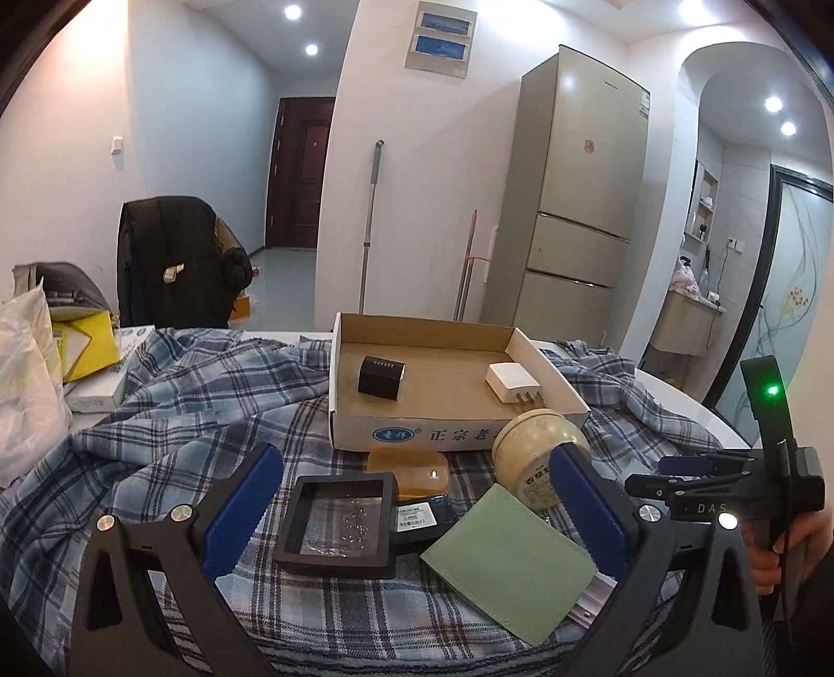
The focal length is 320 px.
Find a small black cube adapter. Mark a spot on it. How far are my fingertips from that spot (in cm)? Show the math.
Where the fingertips would meet: at (416, 435), depth ≈ 13.1 cm
Small black cube adapter: at (382, 376), depth ≈ 30.0 cm
Forward = object depth - fingertip depth = 30.0 - 13.1 = 16.9 cm
Right of the fingertips ≈ -3.2 cm
Down from the fingertips ≈ -1.1 cm
Straight-line distance = sqrt(forward^2 + right^2 + down^2) = sqrt(16.9^2 + (-3.2)^2 + (-1.1)^2) = 17.2 cm
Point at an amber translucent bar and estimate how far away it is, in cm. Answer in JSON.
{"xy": [408, 465], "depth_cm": 22.5}
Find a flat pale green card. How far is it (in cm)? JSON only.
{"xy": [509, 552], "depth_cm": 15.9}
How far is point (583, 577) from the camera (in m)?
0.14
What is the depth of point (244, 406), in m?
0.26
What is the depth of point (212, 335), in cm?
34.7
